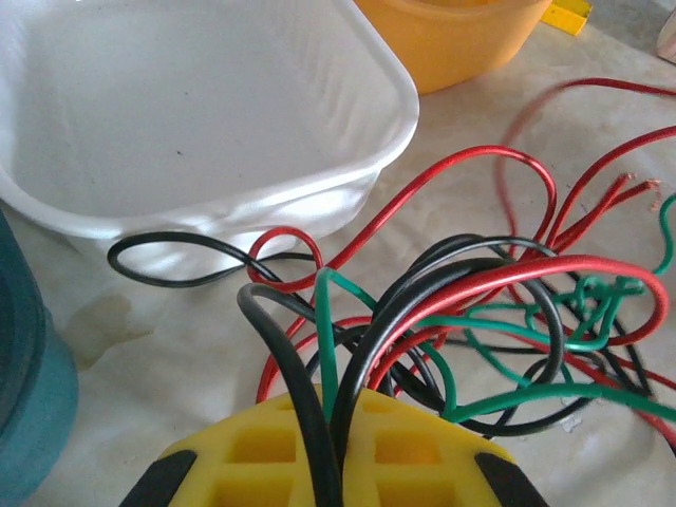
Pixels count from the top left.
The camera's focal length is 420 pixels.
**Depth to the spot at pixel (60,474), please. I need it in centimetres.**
14.5 cm

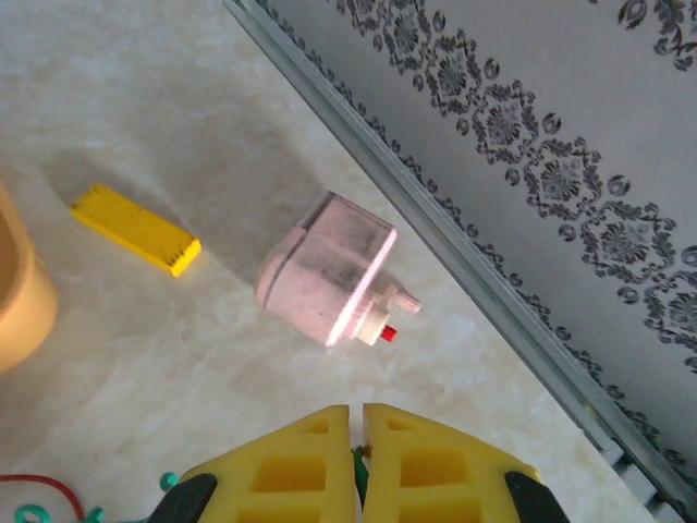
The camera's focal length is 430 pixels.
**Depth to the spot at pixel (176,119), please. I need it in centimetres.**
37.2 cm

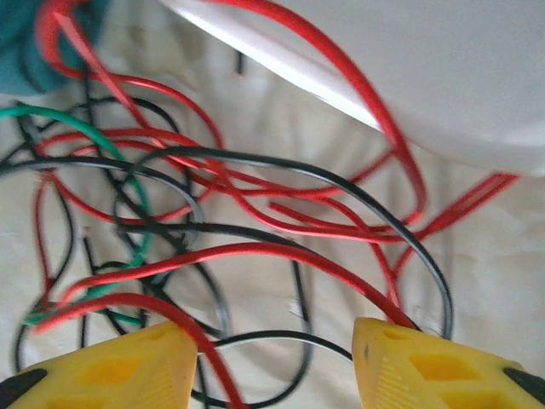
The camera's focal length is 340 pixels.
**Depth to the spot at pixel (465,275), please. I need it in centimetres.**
13.0 cm

